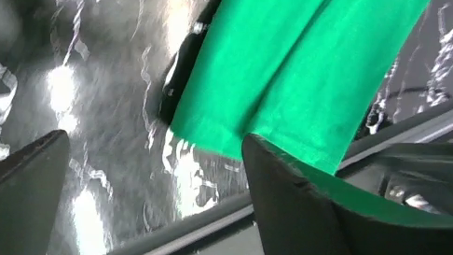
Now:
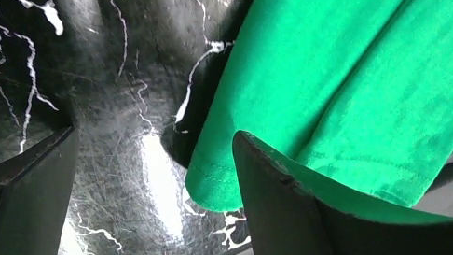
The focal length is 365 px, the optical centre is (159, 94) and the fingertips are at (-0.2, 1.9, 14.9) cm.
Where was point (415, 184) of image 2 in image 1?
[329, 163]
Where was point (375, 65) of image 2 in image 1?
[298, 58]
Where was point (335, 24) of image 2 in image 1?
[272, 24]
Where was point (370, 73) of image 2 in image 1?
[295, 64]
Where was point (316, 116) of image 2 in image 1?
[261, 92]
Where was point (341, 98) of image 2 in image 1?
[277, 81]
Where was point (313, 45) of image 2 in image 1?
[259, 37]
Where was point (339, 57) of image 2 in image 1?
[275, 49]
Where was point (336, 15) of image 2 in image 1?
[273, 17]
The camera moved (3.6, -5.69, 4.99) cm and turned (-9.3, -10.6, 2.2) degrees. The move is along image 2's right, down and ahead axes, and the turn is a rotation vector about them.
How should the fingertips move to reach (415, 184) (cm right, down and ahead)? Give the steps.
In image 1: (329, 163)
Lens distortion: small
With the camera's turn undone = (329, 163) rotated by (9.3, 10.6, -2.2) degrees = (418, 99)
Parallax in y = 99 - 184 = -85 px
Pixels from centre = 99 - 94 = 5 px
Depth = (focal length * move down - pixels from centre * move ahead) / parallax = (365 * (-5.69) - 5 * 4.99) / (-85) = (-2076.85 - 24.95) / (-85) = -2101.8 / (-85) = 24.7 cm
Right of the camera: about 17.6 cm
Down from the camera: about 6.1 cm
From the fingertips = (right, down, depth) - fingertips = (17.6, 6.1, 24.7) - (-0.2, 1.9, 14.9) = (17.8, 4.2, 9.8) cm
Would closing now pinch that exact spot? no
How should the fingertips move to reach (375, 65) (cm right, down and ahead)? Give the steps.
In image 1: (298, 58)
Lens distortion: small
With the camera's turn undone = (298, 58) rotated by (9.3, 10.6, -2.2) degrees = (386, -18)
Parallax in y = -18 - 65 = -83 px
Pixels from centre = -18 - 94 = -112 px
Depth = (focal length * move down - pixels from centre * move ahead) / parallax = (365 * (-5.69) - (-112) * 4.99) / (-83) = (-2076.85 - (-558.88)) / (-83) = -1517.97 / (-83) = 18.3 cm
Right of the camera = (x - centre x) * depth / focal length = (375 - 159) * 18.3 / 365 = 10.8 cm
Down from the camera = (y - centre y) * depth / focal length = (65 - 94) * 18.3 / 365 = -1.5 cm
From the fingertips = (right, down, depth) - fingertips = (10.8, -1.5, 18.3) - (-0.2, 1.9, 14.9) = (11.0, -3.4, 3.4) cm
Would closing now pinch that exact spot? no
